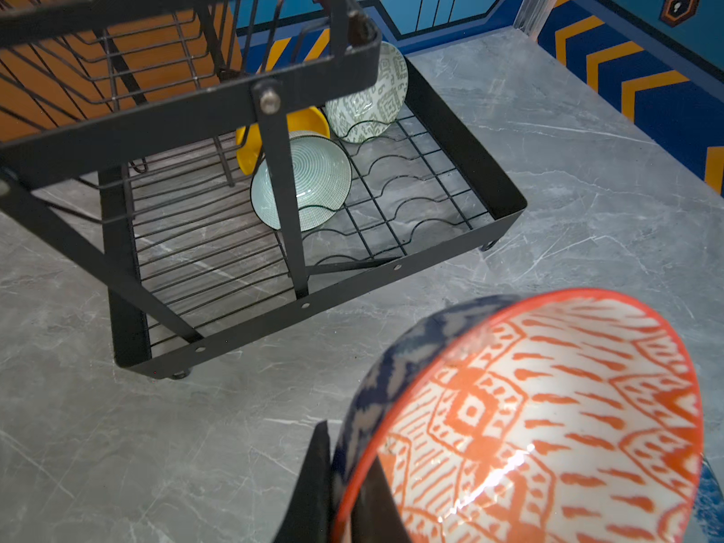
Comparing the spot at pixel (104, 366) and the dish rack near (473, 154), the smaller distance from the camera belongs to the spot at pixel (104, 366).
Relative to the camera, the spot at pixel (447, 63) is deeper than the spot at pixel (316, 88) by 42.8cm.
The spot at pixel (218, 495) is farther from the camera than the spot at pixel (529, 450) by 13.1cm.
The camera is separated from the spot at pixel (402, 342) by 8.6cm.
